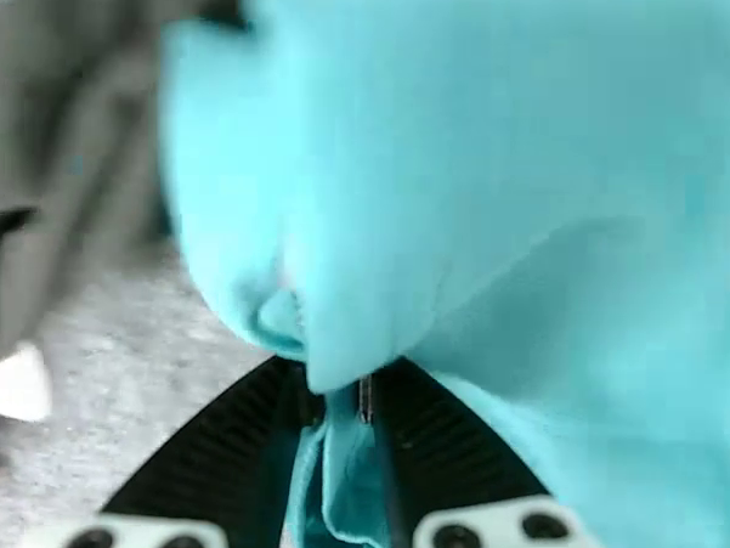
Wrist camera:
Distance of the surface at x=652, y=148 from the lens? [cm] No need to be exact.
10

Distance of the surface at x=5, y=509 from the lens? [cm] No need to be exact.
16

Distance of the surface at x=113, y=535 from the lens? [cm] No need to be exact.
7

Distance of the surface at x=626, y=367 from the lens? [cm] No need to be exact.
12

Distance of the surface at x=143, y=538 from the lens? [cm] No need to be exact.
7

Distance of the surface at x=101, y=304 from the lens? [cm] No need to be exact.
11

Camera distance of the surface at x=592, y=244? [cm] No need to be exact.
11

